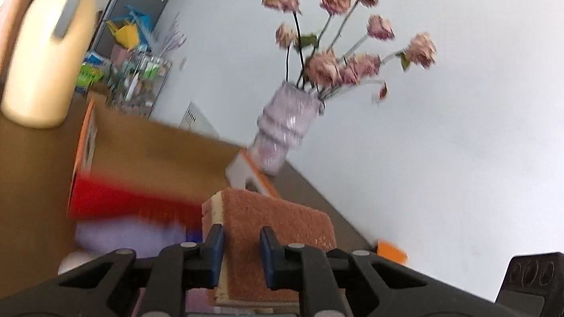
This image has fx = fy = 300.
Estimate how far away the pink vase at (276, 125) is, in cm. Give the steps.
True span ≈ 13.2 cm
Edges: (260, 115), (301, 142)
Span in pixels = √((301 - 260)² + (142 - 115)²) = 49 px
Depth = focal length × true span / span in pixels = 300 × 13.2 / 49 = 80.8 cm
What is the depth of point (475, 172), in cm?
55.7
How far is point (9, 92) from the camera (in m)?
0.41
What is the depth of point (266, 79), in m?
1.25
